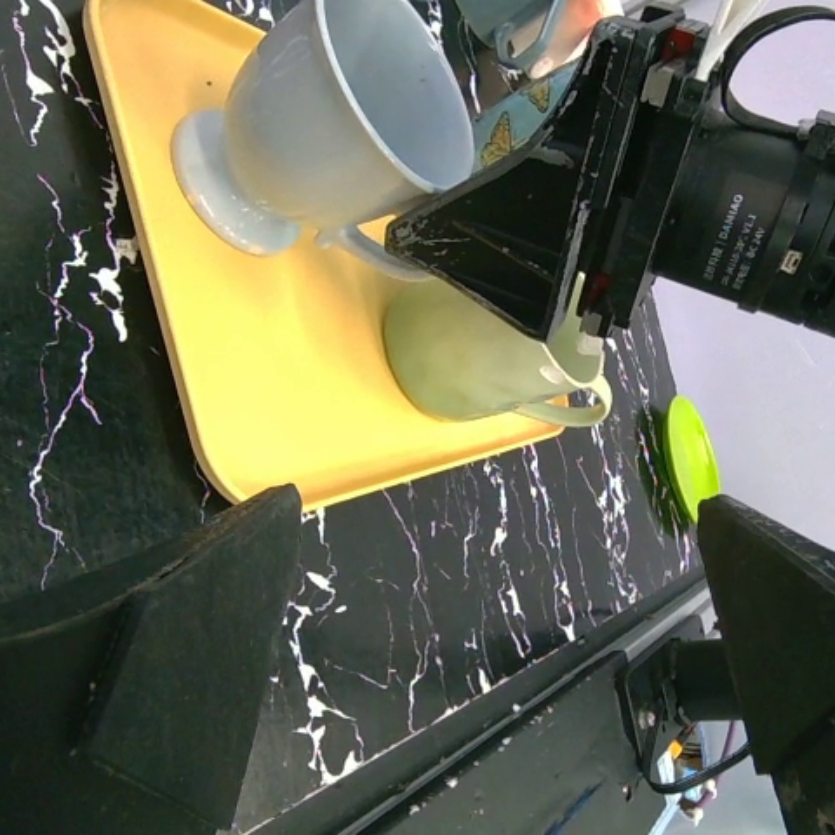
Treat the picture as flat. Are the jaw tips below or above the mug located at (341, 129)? below
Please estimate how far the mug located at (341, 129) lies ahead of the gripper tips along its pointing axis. about 136 mm
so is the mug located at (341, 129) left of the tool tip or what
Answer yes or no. yes
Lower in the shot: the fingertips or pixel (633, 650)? pixel (633, 650)
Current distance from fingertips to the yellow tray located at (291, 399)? about 172 mm
